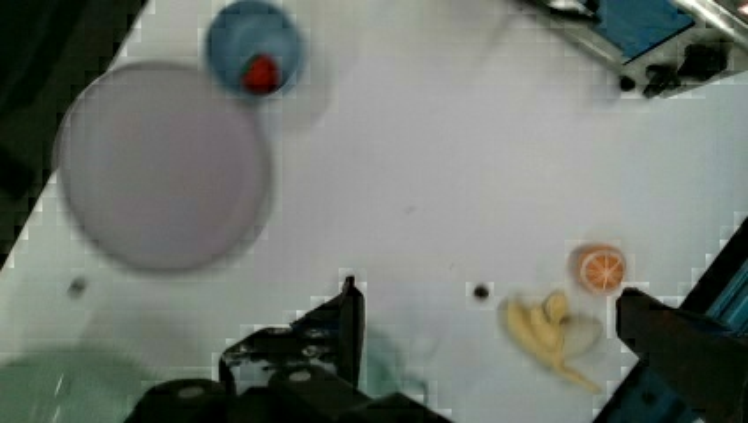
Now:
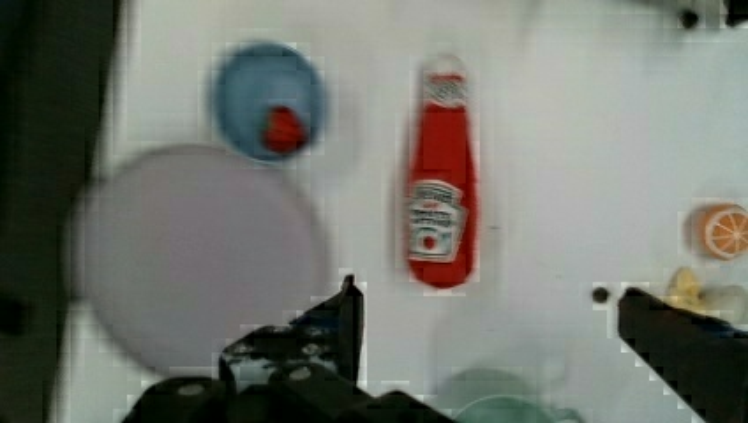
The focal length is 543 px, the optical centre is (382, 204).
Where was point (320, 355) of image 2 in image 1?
on the gripper
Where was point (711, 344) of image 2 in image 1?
on the gripper
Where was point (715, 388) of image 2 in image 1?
on the gripper
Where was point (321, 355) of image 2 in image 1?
on the gripper
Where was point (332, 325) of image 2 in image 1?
on the gripper
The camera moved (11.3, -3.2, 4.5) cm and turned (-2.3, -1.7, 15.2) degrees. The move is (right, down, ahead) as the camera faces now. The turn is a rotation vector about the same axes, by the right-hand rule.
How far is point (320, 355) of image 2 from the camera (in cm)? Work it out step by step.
In image 1: it moves with the camera, so can't triangulate
Depth by eye: about 11.4 cm
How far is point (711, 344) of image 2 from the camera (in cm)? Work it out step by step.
In image 1: it moves with the camera, so can't triangulate
Depth by eye: about 12.5 cm
